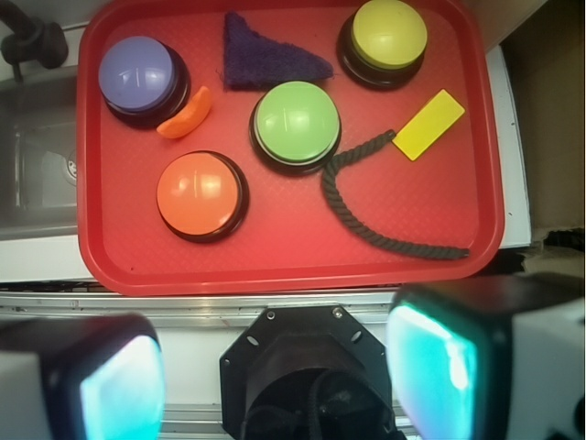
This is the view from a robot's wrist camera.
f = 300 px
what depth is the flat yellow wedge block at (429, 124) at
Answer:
28.2 cm
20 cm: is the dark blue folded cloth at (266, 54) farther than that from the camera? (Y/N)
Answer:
Y
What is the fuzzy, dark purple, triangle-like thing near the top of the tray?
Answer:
A piece of purple fabric
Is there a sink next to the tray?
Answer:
Yes, there is a grey sink to the left of the tray.
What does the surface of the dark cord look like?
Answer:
It has a twisted pattern of slanting strands along its length.
